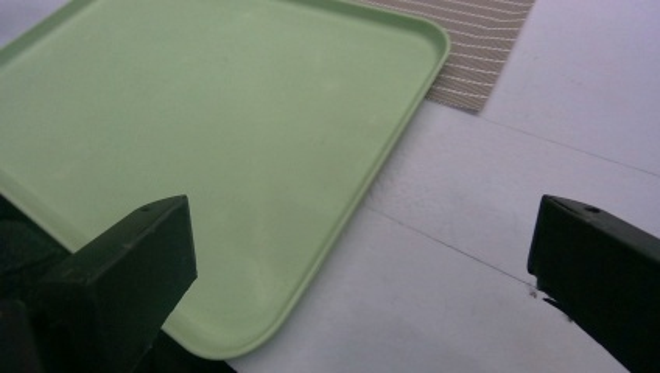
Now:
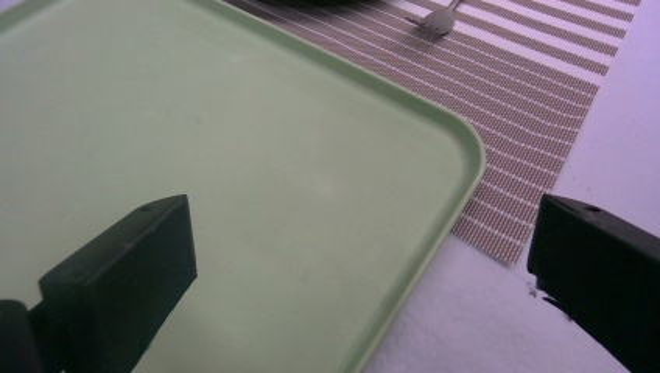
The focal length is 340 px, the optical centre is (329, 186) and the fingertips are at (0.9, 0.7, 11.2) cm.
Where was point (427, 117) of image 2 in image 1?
[403, 28]
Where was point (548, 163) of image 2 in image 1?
[502, 45]
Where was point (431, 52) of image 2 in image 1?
out of view
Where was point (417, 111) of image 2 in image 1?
[395, 25]
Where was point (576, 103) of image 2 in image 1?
[521, 3]
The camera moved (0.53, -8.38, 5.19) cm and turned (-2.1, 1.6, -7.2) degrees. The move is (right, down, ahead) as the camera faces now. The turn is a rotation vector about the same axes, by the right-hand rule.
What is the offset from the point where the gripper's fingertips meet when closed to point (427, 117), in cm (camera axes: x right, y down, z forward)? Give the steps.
In image 1: (403, 28)
Lens distortion: small
With the camera's turn undone = (403, 28) rotated by (2.1, -1.6, 7.2) degrees = (414, 24)
Shift in y = 24 - 117 = -93 px
Pixels from centre = 24 - 186 = -162 px
Depth = (focal length · move down - pixels from centre · move ahead) / shift = (340 · (-8.38) - (-162) · 5.19) / (-93) = (-2849.2 - (-840.78)) / (-93) = -2008.42 / (-93) = 21.6 cm
Right of the camera = (x - centre x) · depth / focal length = (427 - 329) · 21.6 / 340 = 6.2 cm
Down from the camera = (y - centre y) · depth / focal length = (117 - 186) · 21.6 / 340 = -4.4 cm
From the fingertips = (right, down, depth) - fingertips = (6.2, -4.4, 21.6) - (0.9, 0.7, 11.2) = (5.3, -5.1, 10.4) cm
Between the fingers? no
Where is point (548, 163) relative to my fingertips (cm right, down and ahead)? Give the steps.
In image 1: (502, 45)
Lens distortion: small
With the camera's turn undone = (502, 45) rotated by (2.1, -1.6, 7.2) degrees = (510, 55)
Shift in y = 55 - 163 = -108 px
Pixels from centre = 55 - 186 = -131 px
Depth = (focal length · move down - pixels from centre · move ahead) / shift = (340 · (-8.38) - (-131) · 5.19) / (-108) = (-2849.2 - (-679.89)) / (-108) = -2169.31 / (-108) = 20.1 cm
Right of the camera ≈ 13.1 cm
Down from the camera ≈ -1.3 cm
From the fingertips = (right, down, depth) - fingertips = (13.1, -1.3, 20.1) - (0.9, 0.7, 11.2) = (12.2, -2.0, 8.9) cm
Between the fingers? no
